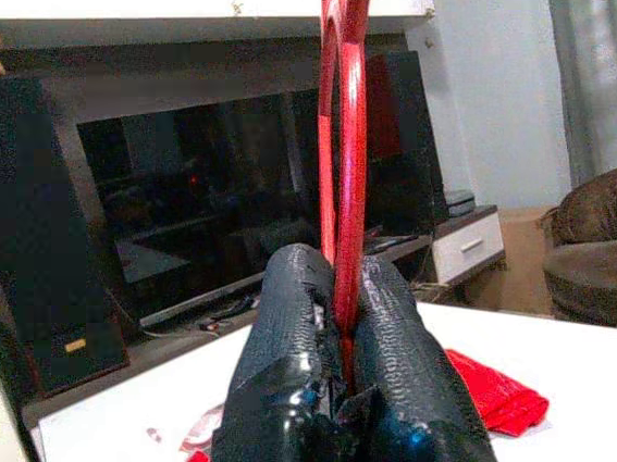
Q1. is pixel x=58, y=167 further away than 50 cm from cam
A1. Yes.

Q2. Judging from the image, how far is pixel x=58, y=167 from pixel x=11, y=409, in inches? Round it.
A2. About 20 in, straight-line.

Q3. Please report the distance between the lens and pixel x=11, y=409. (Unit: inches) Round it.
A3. Somewhere near 36 in.

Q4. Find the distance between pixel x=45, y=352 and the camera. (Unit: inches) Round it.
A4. Looks like 36 in.

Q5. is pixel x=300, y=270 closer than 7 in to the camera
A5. Yes.

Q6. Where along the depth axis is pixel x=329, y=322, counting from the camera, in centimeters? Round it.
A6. Its depth is about 7 cm.

